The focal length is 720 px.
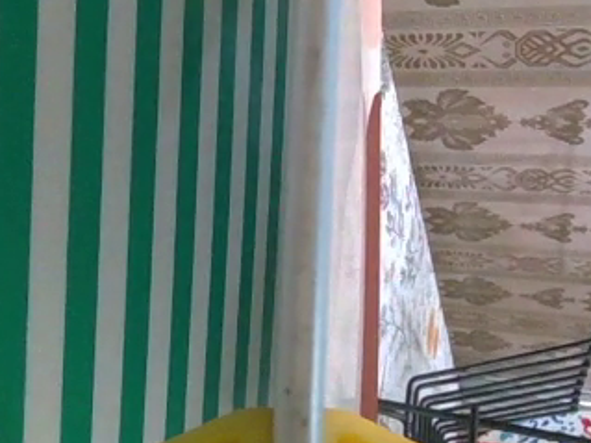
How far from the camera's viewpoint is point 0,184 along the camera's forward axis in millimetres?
117

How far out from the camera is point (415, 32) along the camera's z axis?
16.76 inches

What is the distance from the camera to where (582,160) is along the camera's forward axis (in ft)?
1.648

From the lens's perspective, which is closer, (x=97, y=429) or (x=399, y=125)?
(x=97, y=429)

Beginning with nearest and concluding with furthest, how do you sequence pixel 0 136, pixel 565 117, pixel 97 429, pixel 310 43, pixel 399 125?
pixel 310 43 → pixel 0 136 → pixel 97 429 → pixel 399 125 → pixel 565 117

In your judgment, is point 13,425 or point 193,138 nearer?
point 13,425

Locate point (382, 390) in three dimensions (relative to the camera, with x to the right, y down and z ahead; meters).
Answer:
(0.052, 0.100, 0.439)

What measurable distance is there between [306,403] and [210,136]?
0.130 m

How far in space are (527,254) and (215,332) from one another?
494mm

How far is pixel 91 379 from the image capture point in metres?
0.147

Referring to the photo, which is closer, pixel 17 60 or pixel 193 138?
pixel 17 60

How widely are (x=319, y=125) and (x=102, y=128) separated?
0.082 meters

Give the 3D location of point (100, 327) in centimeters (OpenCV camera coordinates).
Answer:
(-4.0, 2.1, 14.8)

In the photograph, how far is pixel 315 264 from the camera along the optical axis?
69mm

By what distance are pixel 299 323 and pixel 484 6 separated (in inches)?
14.56

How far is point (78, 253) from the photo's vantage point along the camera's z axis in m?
0.138

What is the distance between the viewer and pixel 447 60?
1.450ft

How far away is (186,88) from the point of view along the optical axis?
6.76 inches

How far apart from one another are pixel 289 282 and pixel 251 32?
148mm

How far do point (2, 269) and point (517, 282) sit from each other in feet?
2.071

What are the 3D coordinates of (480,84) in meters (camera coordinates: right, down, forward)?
(0.117, -0.087, 0.455)

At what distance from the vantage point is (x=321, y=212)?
0.228 feet

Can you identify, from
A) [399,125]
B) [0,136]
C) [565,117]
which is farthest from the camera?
[565,117]
